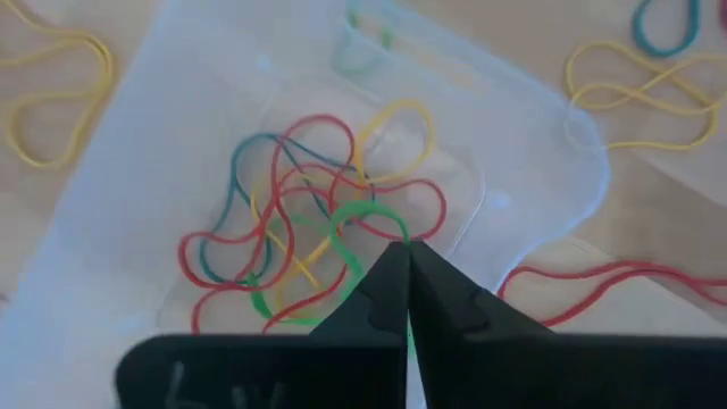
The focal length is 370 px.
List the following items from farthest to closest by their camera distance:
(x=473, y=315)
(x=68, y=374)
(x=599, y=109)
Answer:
(x=68, y=374) → (x=599, y=109) → (x=473, y=315)

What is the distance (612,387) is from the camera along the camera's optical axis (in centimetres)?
3.6

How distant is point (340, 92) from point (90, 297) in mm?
174

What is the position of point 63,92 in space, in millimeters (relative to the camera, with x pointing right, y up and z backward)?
(-160, 60, -196)

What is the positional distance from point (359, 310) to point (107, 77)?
0.206 m

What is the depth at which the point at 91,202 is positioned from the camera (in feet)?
0.646

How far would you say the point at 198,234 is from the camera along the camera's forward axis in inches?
7.57

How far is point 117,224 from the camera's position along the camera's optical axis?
0.644 feet

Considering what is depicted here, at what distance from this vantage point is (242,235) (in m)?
0.190

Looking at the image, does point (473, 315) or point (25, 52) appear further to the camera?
point (25, 52)

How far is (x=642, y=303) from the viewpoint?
0.596 ft

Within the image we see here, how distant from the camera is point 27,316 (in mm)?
201

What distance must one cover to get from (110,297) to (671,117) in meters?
0.302

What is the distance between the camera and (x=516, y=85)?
181 millimetres

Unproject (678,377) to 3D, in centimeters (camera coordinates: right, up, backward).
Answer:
(3.0, -1.7, -3.5)

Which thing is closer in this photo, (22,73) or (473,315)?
(473,315)

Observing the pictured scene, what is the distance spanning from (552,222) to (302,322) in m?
0.136
